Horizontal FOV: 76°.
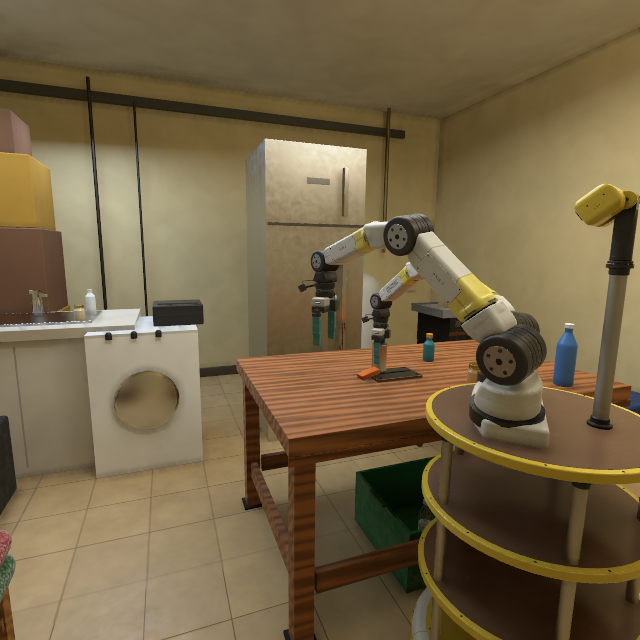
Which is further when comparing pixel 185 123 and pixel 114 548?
pixel 185 123

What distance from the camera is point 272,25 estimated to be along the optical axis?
2840 millimetres

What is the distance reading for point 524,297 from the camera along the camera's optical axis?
3822 millimetres

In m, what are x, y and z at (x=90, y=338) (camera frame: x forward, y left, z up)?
(2.266, 1.264, -0.102)

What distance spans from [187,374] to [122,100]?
8.926 feet

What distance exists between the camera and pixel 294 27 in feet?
9.390

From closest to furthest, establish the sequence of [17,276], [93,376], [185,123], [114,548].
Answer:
[114,548], [93,376], [17,276], [185,123]

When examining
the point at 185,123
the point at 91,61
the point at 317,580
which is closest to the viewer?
the point at 317,580

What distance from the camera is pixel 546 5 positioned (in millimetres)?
2573

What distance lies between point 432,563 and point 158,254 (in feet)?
11.945

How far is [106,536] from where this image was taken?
1919mm

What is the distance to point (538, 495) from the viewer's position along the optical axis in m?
1.128

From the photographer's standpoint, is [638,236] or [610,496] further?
[638,236]

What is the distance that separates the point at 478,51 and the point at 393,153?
156.8cm

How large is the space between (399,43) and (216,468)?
3261 mm

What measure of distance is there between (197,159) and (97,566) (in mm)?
3436

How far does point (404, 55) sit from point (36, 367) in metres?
3.407

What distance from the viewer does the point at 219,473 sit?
8.091 feet

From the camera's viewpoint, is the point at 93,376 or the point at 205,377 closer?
the point at 93,376

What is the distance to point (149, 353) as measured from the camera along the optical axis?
7.832 ft

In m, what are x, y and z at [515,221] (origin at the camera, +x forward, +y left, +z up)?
(3.877, -1.842, 0.928)

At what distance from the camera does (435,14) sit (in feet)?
8.809

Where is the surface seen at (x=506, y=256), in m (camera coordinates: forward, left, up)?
(3.999, -1.813, 0.617)
